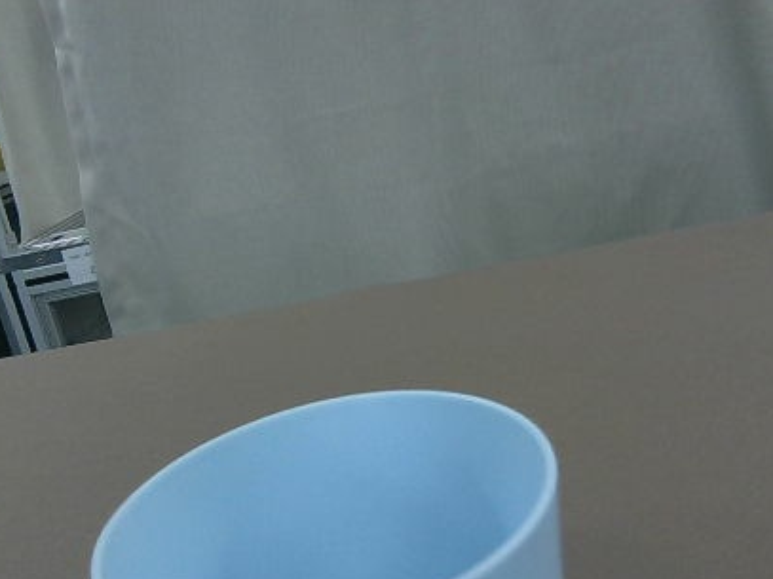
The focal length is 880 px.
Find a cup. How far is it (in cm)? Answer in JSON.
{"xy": [335, 574], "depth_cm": 19.0}
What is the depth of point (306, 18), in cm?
108.2
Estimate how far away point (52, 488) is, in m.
0.38
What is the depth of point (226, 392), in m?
0.45
